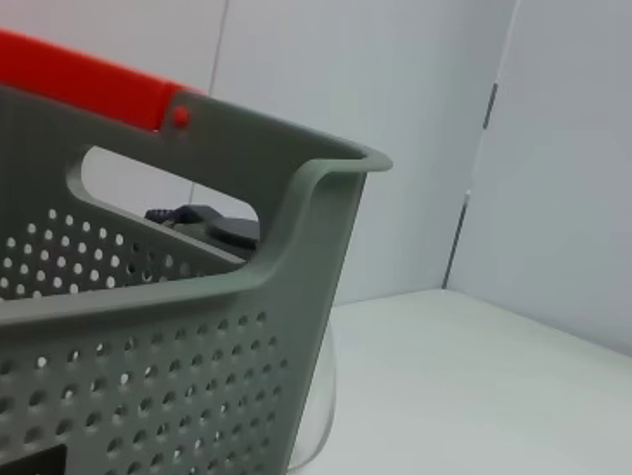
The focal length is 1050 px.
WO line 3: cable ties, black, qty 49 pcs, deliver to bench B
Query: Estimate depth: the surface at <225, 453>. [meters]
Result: Somewhere near 0.352 m.
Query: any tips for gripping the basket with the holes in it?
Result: Pinch its thin rim with one jaw on each side and lift slowly so it stays level.
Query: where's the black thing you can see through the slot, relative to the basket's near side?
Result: behind it
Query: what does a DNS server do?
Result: turns domain names into IP addresses
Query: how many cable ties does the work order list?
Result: The work order lists 49 pcs of cable ties.
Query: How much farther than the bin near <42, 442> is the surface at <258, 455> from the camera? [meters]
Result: Around 0.094 m, I think.
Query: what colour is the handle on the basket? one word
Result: Red
